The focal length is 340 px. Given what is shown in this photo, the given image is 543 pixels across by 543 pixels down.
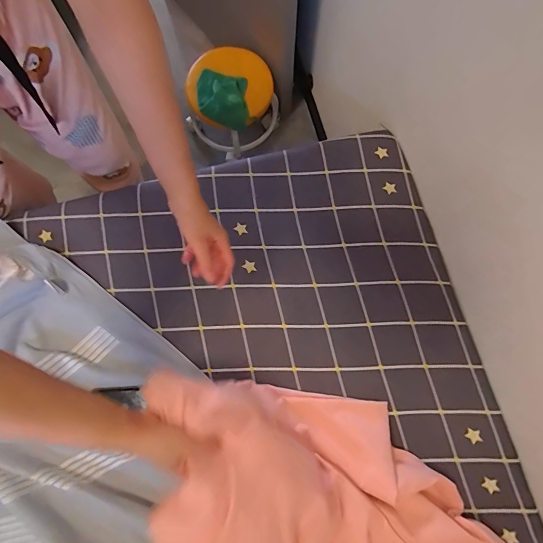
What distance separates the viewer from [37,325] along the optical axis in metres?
0.61

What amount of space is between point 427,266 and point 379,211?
0.14 m

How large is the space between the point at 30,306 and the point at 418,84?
739 mm

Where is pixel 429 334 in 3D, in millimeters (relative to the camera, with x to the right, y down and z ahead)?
(278, 110, 605)

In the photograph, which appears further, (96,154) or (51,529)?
(96,154)

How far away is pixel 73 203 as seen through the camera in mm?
669

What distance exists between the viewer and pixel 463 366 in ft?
1.94

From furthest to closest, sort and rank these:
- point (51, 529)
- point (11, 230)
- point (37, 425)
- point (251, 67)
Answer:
point (251, 67), point (11, 230), point (51, 529), point (37, 425)

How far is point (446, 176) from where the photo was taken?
553 mm

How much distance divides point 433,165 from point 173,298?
50.6cm

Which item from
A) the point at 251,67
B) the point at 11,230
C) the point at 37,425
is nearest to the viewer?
the point at 37,425

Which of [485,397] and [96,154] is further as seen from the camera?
[96,154]

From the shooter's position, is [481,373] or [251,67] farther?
[251,67]

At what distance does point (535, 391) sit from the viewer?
20.74 inches

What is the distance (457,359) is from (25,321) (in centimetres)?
75.9

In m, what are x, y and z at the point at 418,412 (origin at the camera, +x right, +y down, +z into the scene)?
(0.248, 0.237, 0.577)

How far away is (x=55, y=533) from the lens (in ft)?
1.68

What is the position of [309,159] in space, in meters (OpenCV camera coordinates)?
(0.076, -0.222, 0.682)

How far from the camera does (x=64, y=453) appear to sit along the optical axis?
1.844 feet

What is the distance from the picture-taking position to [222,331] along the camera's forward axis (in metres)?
0.62

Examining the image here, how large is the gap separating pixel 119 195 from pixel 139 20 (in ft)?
1.26

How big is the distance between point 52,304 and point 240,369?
0.36 m

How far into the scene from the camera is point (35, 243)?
64.7cm
